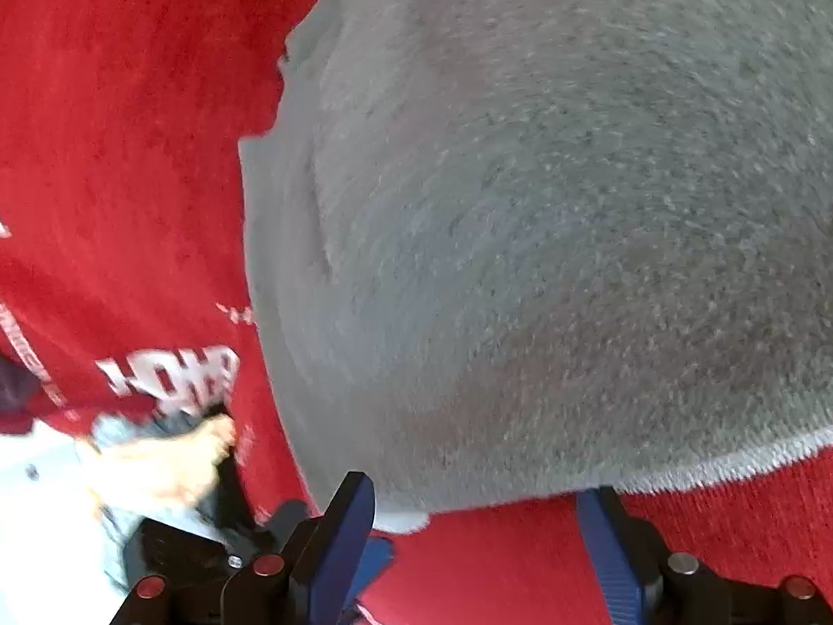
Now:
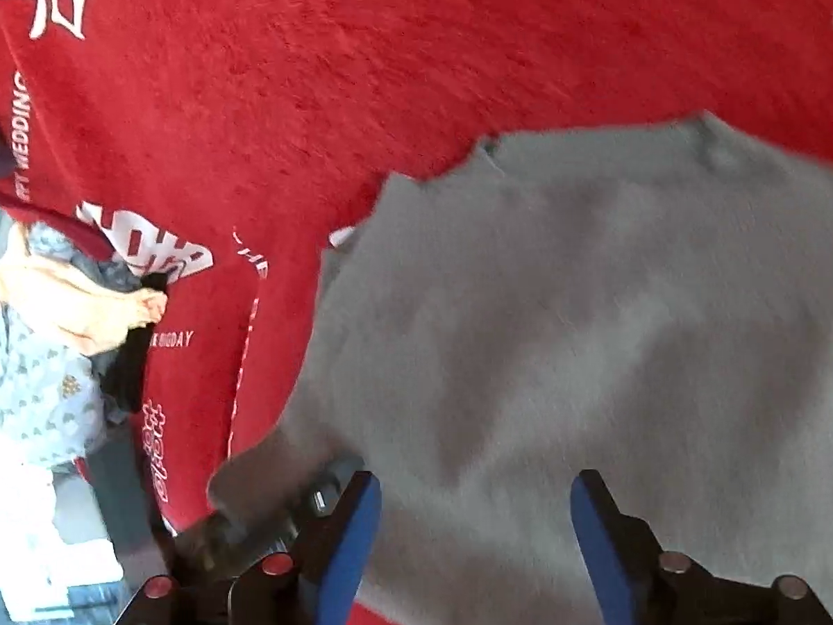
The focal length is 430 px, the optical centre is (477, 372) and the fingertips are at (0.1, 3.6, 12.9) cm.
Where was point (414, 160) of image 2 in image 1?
[255, 118]
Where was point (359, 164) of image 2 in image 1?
[228, 155]
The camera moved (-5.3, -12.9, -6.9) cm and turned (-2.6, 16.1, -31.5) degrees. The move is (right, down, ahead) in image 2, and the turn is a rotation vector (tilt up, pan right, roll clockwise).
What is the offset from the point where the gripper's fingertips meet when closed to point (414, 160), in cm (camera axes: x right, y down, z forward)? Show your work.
Match in image 1: (255, 118)
Lens distortion: too large to triangulate
Estimated depth ~ 27.0 cm
Right of the camera ~ -4.4 cm
Down from the camera ~ -14.7 cm
From the fingertips = (right, down, depth) - fingertips = (-4.4, -14.7, 27.0) - (0.1, 3.6, 12.9) = (-4.5, -18.3, 14.1) cm
Between the fingers? no
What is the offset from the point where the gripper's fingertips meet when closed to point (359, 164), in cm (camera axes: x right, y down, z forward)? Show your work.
Match in image 1: (228, 155)
Lens distortion: too large to triangulate
Estimated depth ~ 28.1 cm
Right of the camera ~ -8.6 cm
Down from the camera ~ -15.2 cm
From the fingertips = (right, down, depth) - fingertips = (-8.6, -15.2, 28.1) - (0.1, 3.6, 12.9) = (-8.7, -18.8, 15.2) cm
Between the fingers? no
